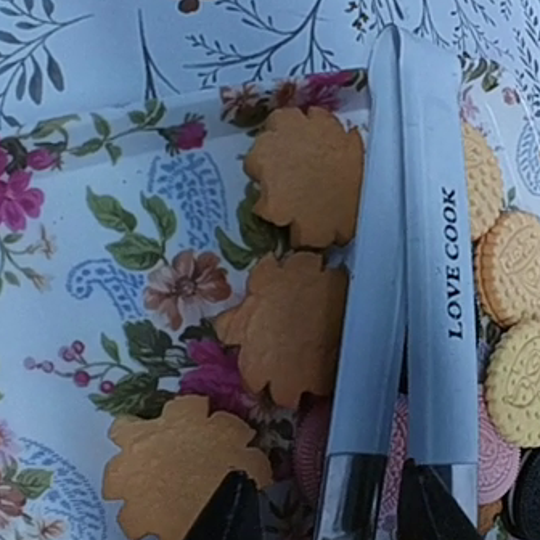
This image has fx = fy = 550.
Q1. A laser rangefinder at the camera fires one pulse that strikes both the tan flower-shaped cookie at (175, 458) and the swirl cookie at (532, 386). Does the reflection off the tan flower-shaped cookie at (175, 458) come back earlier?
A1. yes

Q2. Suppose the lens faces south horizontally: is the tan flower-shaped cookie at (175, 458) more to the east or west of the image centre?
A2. east

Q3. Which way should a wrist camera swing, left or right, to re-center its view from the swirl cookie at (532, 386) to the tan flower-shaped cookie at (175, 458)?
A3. left

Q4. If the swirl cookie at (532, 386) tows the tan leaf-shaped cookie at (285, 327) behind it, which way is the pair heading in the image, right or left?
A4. right

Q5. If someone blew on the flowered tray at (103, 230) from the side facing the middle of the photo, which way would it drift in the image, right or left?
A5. left

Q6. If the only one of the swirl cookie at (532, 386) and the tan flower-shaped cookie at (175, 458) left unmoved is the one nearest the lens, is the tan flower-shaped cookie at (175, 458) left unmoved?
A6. yes

